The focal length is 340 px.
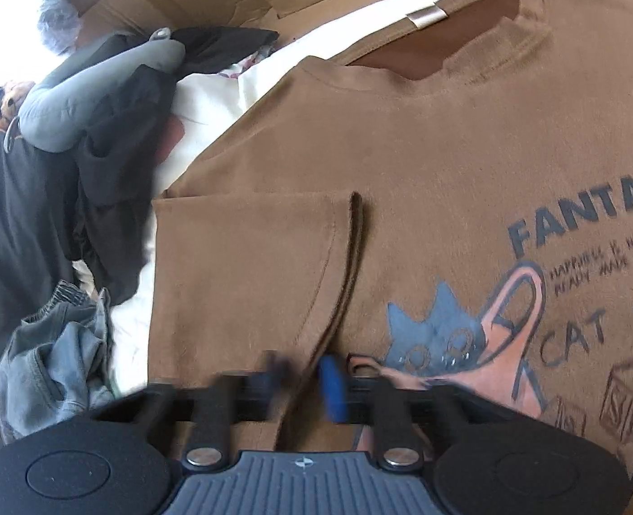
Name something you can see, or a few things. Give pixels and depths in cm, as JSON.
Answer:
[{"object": "brown T-shirt", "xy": [445, 163], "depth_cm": 15.0}]

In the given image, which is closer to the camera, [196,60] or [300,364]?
[300,364]

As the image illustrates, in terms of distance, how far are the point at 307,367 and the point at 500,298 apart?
0.085 m

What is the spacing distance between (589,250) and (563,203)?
0.076 feet

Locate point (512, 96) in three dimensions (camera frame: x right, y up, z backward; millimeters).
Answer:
(101, 84, -137)

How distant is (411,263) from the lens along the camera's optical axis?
14.4cm

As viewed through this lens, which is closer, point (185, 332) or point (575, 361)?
point (575, 361)

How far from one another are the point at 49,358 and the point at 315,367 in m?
0.303

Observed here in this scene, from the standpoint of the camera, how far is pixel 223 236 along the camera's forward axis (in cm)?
21.8

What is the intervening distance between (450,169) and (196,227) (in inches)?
6.93

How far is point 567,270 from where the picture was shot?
0.334ft

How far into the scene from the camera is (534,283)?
0.109 m

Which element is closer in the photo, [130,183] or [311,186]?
[311,186]

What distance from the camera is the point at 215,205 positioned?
229mm

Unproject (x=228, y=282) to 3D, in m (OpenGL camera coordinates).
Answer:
(-0.055, -0.015, -0.203)

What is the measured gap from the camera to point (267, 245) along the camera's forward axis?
19.3 centimetres

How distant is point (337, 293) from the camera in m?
0.155

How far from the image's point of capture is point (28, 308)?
0.359 m
